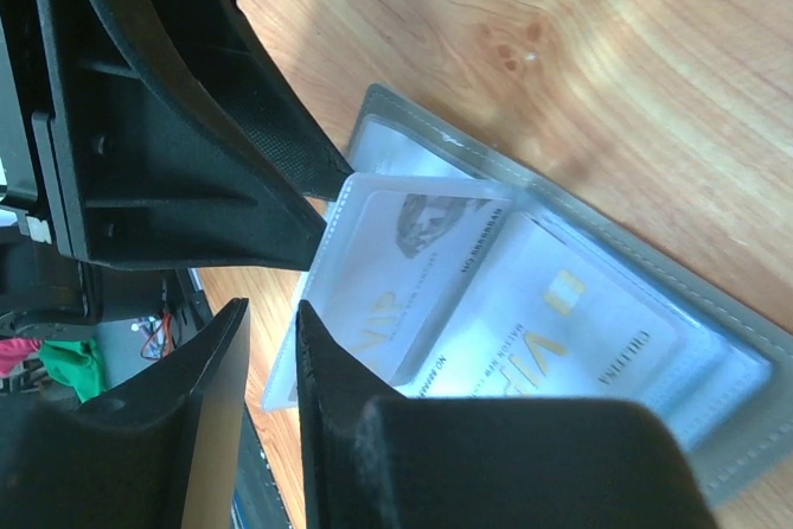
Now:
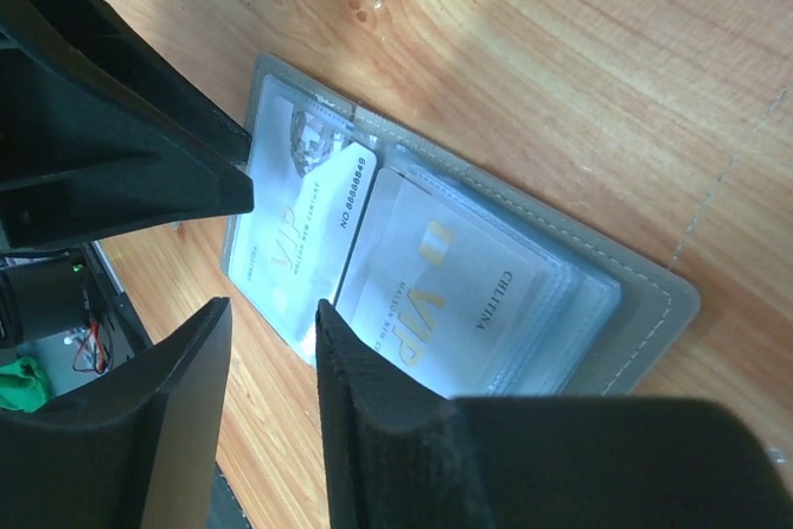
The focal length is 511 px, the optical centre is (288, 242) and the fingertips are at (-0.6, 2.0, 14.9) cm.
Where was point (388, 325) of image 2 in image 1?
[496, 364]
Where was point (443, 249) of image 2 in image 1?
[572, 300]
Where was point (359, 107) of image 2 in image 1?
[492, 150]
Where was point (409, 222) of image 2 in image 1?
[537, 268]
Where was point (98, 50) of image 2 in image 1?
[223, 62]
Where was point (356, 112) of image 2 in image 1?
[487, 154]
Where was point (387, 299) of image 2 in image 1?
[498, 339]
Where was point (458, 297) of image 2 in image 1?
[582, 348]
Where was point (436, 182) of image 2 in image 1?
[573, 232]
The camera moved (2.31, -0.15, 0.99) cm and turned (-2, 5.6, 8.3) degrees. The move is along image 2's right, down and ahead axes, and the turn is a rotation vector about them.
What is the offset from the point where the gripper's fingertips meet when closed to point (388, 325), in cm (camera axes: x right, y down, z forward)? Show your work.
In image 1: (496, 364)
Lens distortion: small
With the camera's turn undone = (496, 364) rotated by (2, -5.6, -8.3) degrees = (452, 315)
Disparity in x = 452 - 388 = 64 px
Pixels from centre = 452 - 288 = 164 px
Depth = (focal length × move right - pixels from centre × move ahead) / disparity = (511 × 2.31 - 164 × 0.99) / 64 = (1180.41 - 162.36) / 64 = 1018.05 / 64 = 15.9 cm
Right of the camera = (x - centre x) × depth / focal length = (388 - 288) × 15.9 / 511 = 3.1 cm
Down from the camera = (y - centre y) × depth / focal length = (325 - 242) × 15.9 / 511 = 2.6 cm
Offset = (right, down, depth) - fingertips = (3.1, 2.6, 15.9) - (-0.6, 2.0, 14.9) = (3.7, 0.6, 1.0) cm
Between the fingers? maybe
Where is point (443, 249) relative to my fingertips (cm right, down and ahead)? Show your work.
In image 1: (572, 300)
Lens distortion: small
With the camera's turn undone = (572, 300) rotated by (2, -5.6, -8.3) degrees = (513, 244)
Disparity in x = 513 - 443 = 70 px
Pixels from centre = 513 - 288 = 225 px
Depth = (focal length × move right - pixels from centre × move ahead) / disparity = (511 × 2.31 - 225 × 0.99) / 70 = (1180.41 - 222.75) / 70 = 957.66 / 70 = 13.7 cm
Right of the camera = (x - centre x) × depth / focal length = (443 - 288) × 13.7 / 511 = 4.2 cm
Down from the camera = (y - centre y) × depth / focal length = (249 - 242) × 13.7 / 511 = 0.2 cm
Offset = (right, down, depth) - fingertips = (4.2, 0.2, 13.7) - (-0.6, 2.0, 14.9) = (4.8, -1.8, -1.2) cm
Between the fingers? no
